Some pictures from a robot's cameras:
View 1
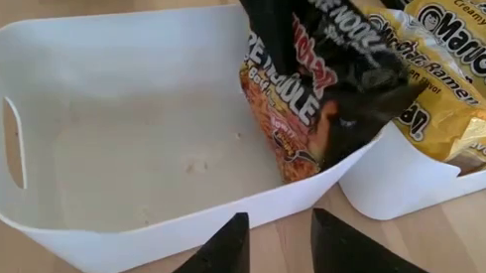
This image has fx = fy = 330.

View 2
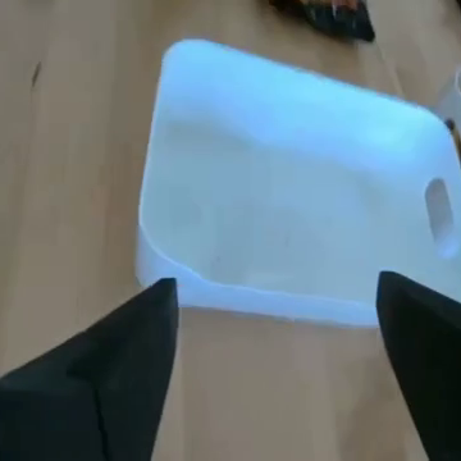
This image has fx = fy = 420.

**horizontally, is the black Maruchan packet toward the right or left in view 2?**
right

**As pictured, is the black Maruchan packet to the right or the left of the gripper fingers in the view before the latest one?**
right

